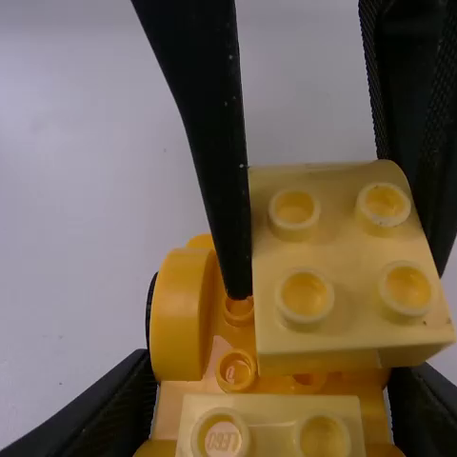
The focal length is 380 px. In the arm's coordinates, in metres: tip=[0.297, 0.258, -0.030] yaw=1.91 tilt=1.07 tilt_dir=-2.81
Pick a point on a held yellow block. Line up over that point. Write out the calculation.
Held yellow block: at (343, 256)
Spot straight below the gripper: (269, 369)
Error right in the image ~ 0.012 m
Error up in the image ~ 0.008 m
Image right, in the arm's axes = (cos(yaw), sin(yaw)) = (cos(1.91), sin(1.91)) = (-0.333, 0.943)
Image up, in the arm's axes = (-sin(yaw), cos(yaw)) = (-0.943, -0.333)
Move = error right * image right + error up * image up = 0.012 * (-0.333, 0.943) + 0.008 * (-0.943, -0.333) = (-0.012, 0.009) m
New position = tip + move = (0.297, 0.258) + (-0.012, 0.009) = (0.285, 0.267) m
Length of the move = sqrt((-0.012)**2 + 0.009**2) = 0.015 m
Lined up to begin with (within 0.02 m)? 0.015 < 0.02, so yes
